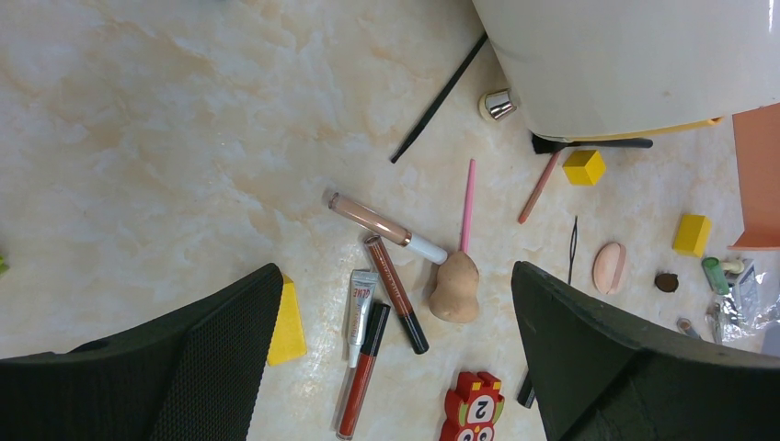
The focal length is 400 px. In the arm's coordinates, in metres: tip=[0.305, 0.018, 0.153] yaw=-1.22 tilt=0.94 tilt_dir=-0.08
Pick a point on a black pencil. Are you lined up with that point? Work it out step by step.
Black pencil: pixel (429, 114)
Going straight down, the gripper lands at: (295, 239)
Offset right in the picture ≈ 0.104 m
Offset up in the picture ≈ 0.094 m
Picture right, in the arm's axes = (cos(yaw), sin(yaw)) = (cos(-1.22), sin(-1.22)) = (0.344, -0.939)
Picture up, in the arm's axes = (-sin(yaw), cos(yaw)) = (0.939, 0.344)
Move = offset right × picture right + offset up × picture up = 0.104 × (0.344, -0.939) + 0.094 × (0.939, 0.344) = (0.124, -0.065) m
Goal = tip + move = (0.305, 0.018) + (0.124, -0.065) = (0.429, -0.047) m
Distance to move = √(0.124² + (-0.065)²) = 0.140 m
Lined up (within 0.02 m)? 0.140 ≥ 0.02, so no
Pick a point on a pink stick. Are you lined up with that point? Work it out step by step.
Pink stick: pixel (472, 163)
Going straight down, the gripper lands at: (295, 239)
Offset right in the picture ≈ 0.150 m
Offset up in the picture ≈ 0.059 m
Picture right, in the arm's axes = (cos(yaw), sin(yaw)) = (cos(-1.22), sin(-1.22)) = (0.344, -0.939)
Picture up, in the arm's axes = (-sin(yaw), cos(yaw)) = (0.939, 0.344)
Move = offset right × picture right + offset up × picture up = 0.150 × (0.344, -0.939) + 0.059 × (0.939, 0.344) = (0.107, -0.121) m
Goal = tip + move = (0.305, 0.018) + (0.107, -0.121) = (0.412, -0.103) m
Distance to move = √(0.107² + (-0.121)²) = 0.162 m
Lined up (within 0.02 m)? 0.162 ≥ 0.02, so no
